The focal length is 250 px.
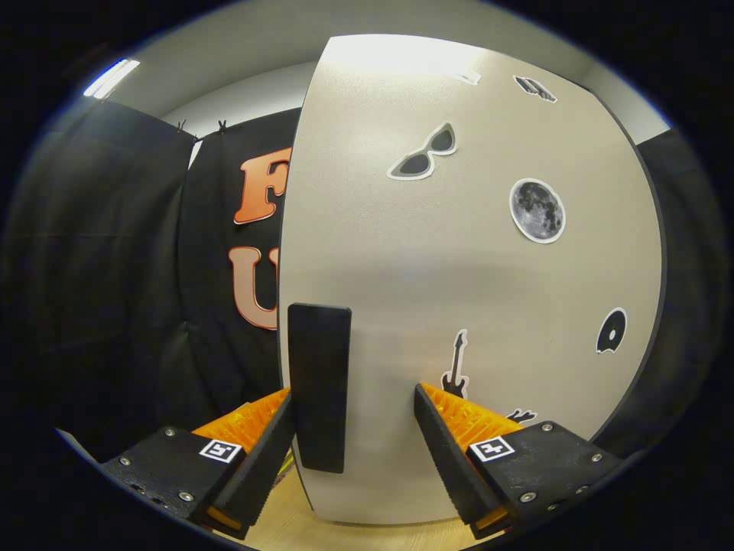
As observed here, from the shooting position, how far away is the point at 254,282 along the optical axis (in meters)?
0.871

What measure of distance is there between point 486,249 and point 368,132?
0.118 meters

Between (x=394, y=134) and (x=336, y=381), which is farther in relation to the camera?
(x=394, y=134)

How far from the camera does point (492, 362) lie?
5.23 inches

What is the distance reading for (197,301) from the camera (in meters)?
0.877

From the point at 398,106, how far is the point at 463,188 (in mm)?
90

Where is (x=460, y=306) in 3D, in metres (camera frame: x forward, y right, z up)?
(0.137, 0.054, -0.020)

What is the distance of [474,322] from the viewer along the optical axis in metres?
0.135

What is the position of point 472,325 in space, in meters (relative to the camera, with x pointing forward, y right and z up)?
(0.135, 0.062, -0.033)

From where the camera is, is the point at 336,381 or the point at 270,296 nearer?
the point at 336,381

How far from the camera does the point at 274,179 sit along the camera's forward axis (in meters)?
0.846

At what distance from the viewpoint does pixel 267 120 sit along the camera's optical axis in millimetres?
832

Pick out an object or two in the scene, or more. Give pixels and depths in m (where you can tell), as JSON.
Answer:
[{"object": "moon", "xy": [537, 210], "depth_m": 0.133}, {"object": "shoe cabinet door", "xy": [477, 291], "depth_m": 0.136}, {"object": "strip light", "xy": [110, 77]}, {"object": "record", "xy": [610, 331]}, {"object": "guitar", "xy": [456, 366], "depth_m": 0.135}, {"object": "light wooden floor", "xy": [293, 528]}]

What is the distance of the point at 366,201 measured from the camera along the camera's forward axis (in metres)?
0.145

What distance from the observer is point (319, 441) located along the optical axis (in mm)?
112

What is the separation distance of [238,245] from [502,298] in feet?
3.095

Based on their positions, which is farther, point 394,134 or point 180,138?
point 180,138

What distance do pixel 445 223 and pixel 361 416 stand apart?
147 mm
